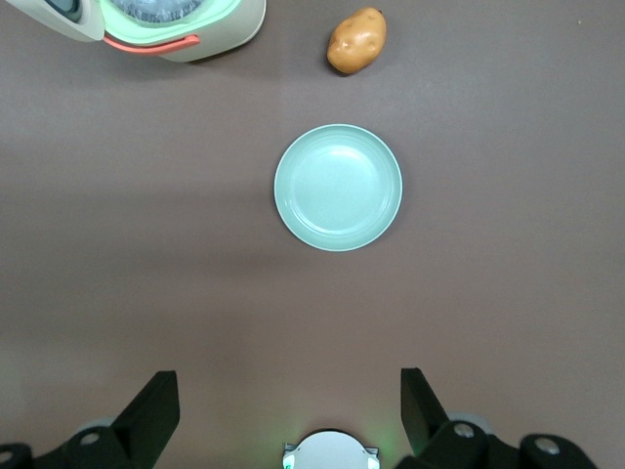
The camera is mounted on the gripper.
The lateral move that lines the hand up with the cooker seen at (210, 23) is 11.4 centimetres to the left.
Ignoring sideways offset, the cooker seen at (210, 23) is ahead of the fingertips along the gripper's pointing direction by 30.7 centimetres.
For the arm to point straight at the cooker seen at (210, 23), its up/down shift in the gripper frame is 25.8 centimetres up.
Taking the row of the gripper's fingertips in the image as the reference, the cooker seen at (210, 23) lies above it.
